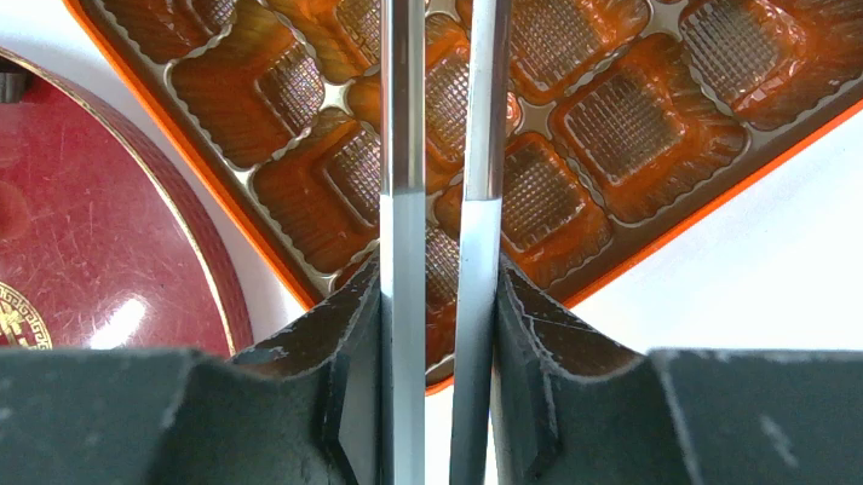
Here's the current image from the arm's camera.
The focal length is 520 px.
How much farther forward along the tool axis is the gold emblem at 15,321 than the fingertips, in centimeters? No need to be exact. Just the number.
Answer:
3
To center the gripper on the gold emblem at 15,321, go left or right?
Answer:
left
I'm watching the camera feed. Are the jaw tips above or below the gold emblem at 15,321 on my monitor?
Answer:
above
